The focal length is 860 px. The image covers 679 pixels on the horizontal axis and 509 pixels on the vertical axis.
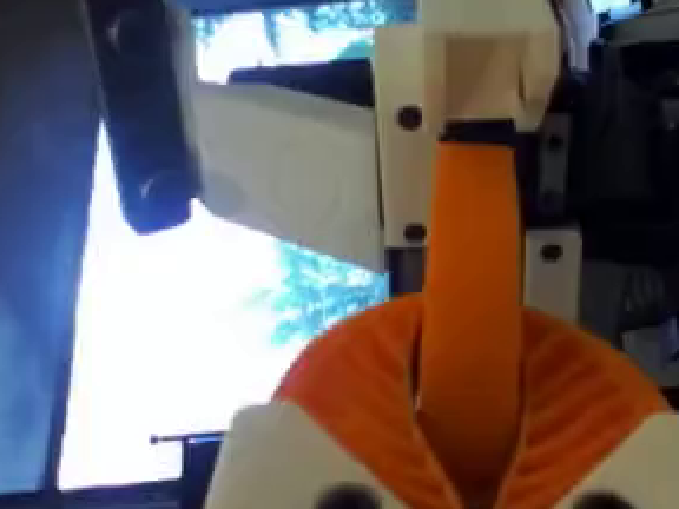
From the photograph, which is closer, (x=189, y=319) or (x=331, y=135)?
(x=331, y=135)

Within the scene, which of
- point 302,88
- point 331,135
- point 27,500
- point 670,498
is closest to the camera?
point 670,498

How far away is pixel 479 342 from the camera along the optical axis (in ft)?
0.52

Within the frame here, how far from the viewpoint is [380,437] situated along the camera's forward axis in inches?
5.79

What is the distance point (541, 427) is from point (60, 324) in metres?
3.05

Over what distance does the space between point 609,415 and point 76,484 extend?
288.8cm

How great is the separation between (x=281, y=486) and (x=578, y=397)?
0.06 m

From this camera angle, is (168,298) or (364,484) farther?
(168,298)

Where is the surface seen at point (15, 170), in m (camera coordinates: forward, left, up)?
(3.325, 1.165, 0.303)

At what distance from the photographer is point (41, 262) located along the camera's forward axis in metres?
3.15

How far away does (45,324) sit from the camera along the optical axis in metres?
3.05

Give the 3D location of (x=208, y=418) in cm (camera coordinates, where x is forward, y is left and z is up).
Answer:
(283.3, 41.1, -52.7)

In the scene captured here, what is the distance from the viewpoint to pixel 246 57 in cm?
386.7

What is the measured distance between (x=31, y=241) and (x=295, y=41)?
1411mm

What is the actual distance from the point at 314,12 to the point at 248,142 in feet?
12.00

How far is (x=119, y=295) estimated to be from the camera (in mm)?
3061

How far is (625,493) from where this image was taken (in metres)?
0.13

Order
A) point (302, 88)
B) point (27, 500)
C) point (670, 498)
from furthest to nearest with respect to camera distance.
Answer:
point (27, 500) > point (302, 88) > point (670, 498)

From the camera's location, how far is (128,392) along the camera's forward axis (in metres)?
2.91

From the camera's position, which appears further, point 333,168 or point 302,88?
point 302,88

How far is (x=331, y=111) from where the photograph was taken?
33.2 cm

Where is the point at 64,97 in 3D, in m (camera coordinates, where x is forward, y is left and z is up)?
(3.432, 1.023, 0.592)

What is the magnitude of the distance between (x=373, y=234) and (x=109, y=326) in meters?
2.82
